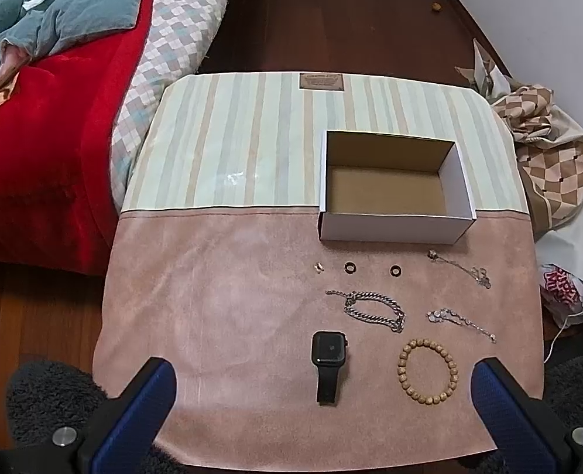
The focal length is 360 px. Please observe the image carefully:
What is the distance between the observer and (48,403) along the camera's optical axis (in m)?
0.302

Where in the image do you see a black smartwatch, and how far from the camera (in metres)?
(329,364), 0.338 metres

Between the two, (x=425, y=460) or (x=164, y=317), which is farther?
(x=164, y=317)

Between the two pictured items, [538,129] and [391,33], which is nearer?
[538,129]

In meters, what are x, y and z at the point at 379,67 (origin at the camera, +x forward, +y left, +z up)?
(1.273, -0.333, 0.670)

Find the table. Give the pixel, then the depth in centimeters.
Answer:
(225, 326), 40.4 centimeters

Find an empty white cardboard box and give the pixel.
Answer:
(395,228)

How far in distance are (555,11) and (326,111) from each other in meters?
1.033

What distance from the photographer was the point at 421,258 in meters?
0.435

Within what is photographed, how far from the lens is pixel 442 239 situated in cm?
42.9

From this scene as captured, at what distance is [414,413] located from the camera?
0.352 m

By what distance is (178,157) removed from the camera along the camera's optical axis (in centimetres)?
51.2

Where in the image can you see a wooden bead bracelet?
(427,371)

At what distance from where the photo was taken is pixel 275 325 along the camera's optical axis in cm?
40.4

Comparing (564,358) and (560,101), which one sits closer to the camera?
(564,358)

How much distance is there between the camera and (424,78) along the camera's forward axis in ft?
4.104

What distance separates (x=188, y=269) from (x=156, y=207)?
10.9 cm

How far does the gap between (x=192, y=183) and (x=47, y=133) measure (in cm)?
28.7

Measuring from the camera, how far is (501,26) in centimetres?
115.5

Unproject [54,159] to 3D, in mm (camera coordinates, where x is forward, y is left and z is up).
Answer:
(477, 383, 128)

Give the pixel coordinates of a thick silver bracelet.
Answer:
(374, 311)

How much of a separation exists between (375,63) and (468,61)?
460 mm
